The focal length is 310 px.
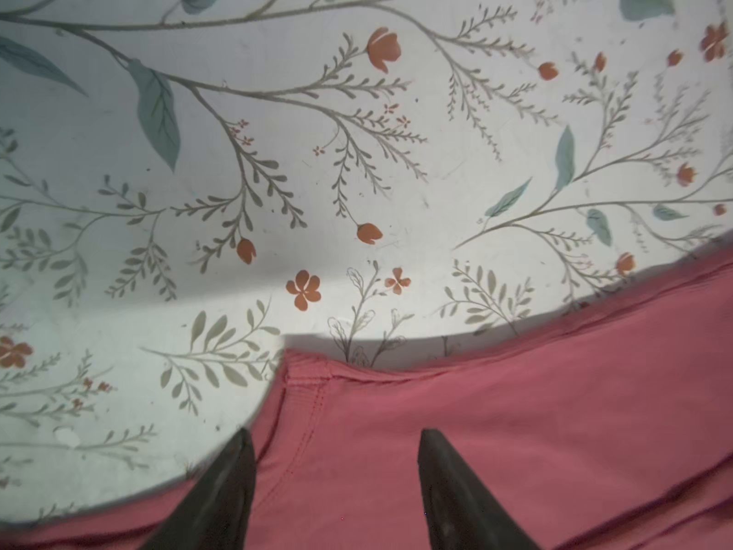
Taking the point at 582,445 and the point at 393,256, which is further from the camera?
the point at 582,445

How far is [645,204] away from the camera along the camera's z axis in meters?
0.169

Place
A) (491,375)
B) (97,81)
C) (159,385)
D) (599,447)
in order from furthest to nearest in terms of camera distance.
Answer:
(599,447) → (491,375) → (159,385) → (97,81)

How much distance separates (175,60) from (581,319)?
0.222m

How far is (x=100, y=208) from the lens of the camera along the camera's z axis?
11.9 cm

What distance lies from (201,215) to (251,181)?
25 millimetres

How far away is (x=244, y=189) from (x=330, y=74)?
5.8 centimetres

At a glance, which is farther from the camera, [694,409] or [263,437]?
[694,409]

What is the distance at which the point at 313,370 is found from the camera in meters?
0.147

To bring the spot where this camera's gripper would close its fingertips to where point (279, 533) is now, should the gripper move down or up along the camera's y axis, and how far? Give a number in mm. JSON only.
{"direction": "down", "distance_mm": 76}

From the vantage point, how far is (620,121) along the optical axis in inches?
6.24

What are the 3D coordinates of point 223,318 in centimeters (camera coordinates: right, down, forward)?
(-6.6, 1.9, 13.6)

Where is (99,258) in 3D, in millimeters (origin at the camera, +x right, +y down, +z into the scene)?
(-113, -6, 122)

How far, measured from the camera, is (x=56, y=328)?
4.82 inches

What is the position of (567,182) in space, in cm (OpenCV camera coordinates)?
(9.8, -4.3, 15.9)

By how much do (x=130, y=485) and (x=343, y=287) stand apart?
0.441 feet

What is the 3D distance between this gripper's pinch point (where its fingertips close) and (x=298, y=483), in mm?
83

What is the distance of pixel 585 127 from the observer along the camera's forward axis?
0.155m

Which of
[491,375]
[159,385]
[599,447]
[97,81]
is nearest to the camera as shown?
[97,81]

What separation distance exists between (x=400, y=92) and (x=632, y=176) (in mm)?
126

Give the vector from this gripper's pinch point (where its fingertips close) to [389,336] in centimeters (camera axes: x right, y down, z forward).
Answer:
(1.8, -2.2, 5.9)

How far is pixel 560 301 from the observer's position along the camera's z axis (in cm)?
16.9

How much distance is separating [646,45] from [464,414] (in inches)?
7.44

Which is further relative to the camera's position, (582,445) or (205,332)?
(582,445)

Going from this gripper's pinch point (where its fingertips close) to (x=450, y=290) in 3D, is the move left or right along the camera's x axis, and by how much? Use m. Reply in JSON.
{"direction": "right", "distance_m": 0.048}

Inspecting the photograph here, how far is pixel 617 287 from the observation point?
17.4cm

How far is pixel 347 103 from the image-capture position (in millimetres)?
132
